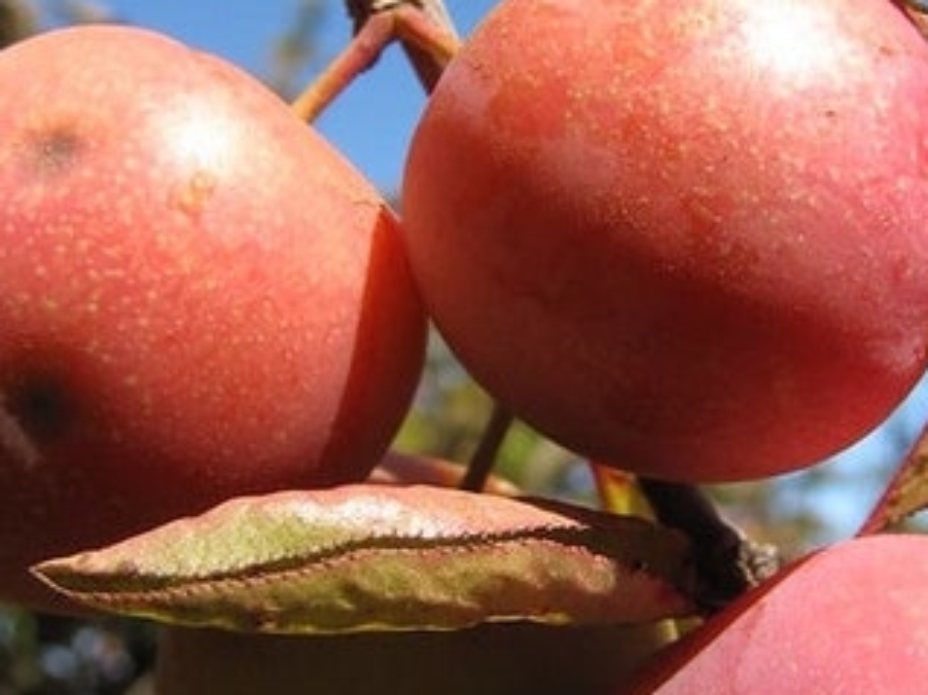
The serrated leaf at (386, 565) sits 17.5cm from the camera.
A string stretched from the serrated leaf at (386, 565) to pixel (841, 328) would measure 3.4cm.
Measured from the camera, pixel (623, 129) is 18.6cm away.
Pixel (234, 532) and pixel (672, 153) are 3.7cm apart.
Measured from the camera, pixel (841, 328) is 18.9cm away.
